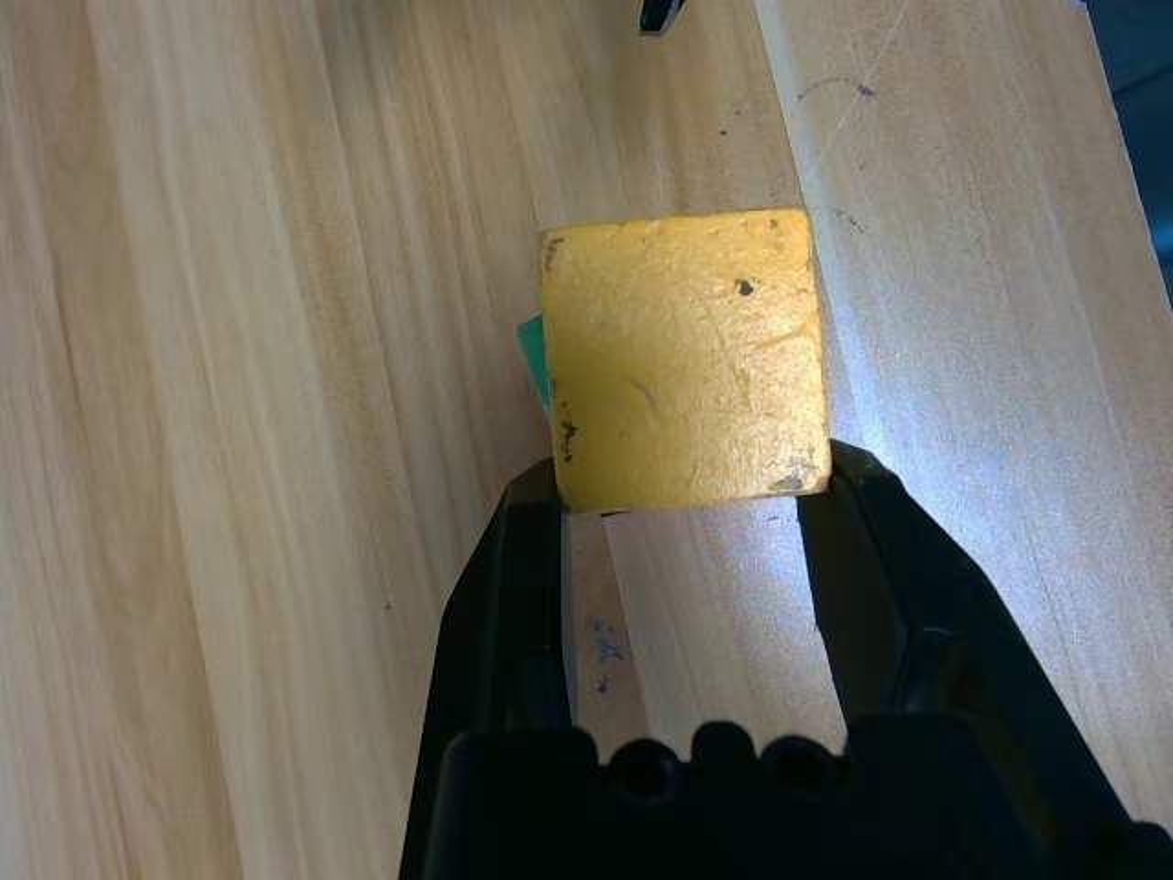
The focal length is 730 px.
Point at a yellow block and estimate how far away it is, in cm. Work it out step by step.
Location: (682, 319)
Endpoints: (673, 219), (696, 503)
Apparent span = √((696 − 673)² + (503 − 219)²) = 285 px
Actual span ≈ 3.8 cm
Distance = focal length × actual span ÷ apparent span = 730 × 3.8 ÷ 285 = 9.7 cm
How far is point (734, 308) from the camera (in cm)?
9.7
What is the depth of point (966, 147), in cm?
21.4
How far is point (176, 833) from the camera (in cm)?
23.1
